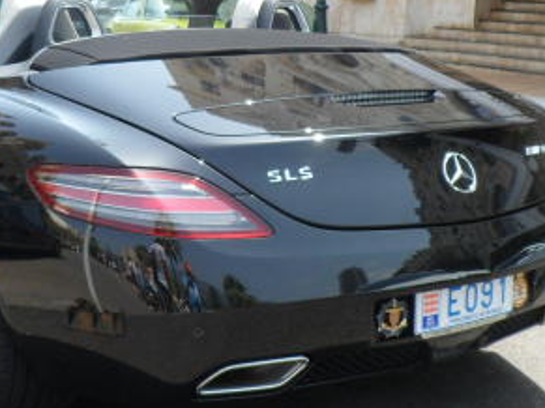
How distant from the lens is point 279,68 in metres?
3.41

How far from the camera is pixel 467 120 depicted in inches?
125

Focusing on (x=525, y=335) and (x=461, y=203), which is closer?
(x=461, y=203)

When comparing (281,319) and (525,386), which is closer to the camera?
(281,319)

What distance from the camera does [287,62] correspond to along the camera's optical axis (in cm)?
348

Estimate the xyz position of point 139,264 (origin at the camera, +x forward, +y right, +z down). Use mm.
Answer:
(2593, -318, 146)

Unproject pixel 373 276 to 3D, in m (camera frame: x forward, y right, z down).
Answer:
(2.72, 0.25, 0.18)

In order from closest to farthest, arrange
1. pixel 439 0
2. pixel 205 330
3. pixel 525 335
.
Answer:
1. pixel 205 330
2. pixel 525 335
3. pixel 439 0

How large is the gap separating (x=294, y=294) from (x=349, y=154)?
428 mm

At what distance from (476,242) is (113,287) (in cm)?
97

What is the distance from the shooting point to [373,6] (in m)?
18.7

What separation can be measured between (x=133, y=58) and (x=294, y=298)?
107cm

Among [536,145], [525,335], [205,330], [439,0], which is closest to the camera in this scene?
[205,330]

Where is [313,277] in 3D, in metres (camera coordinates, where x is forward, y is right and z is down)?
(2.65, 0.10, 0.18)

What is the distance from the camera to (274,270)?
262 cm

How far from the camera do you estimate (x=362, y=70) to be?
3.53m

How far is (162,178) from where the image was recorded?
2.65 metres

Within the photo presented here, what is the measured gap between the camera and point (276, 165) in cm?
274

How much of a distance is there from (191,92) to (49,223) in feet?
2.02

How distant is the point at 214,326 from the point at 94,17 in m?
1.70

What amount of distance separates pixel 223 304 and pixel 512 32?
1494 centimetres

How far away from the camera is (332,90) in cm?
323
